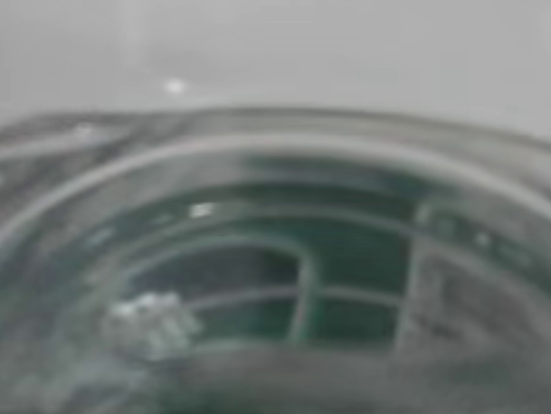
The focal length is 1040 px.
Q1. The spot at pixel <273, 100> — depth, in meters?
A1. The depth is 0.297 m.

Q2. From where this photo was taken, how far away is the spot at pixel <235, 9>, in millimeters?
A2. The spot at pixel <235, 9> sits about 348 mm away.

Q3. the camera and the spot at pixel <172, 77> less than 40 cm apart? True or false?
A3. True.

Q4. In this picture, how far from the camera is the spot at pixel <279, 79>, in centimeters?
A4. Approximately 30.9 cm.

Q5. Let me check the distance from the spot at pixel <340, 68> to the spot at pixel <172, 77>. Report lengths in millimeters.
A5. About 51 mm, straight-line.

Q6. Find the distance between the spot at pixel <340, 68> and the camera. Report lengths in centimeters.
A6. The camera is 31.5 cm from the spot at pixel <340, 68>.

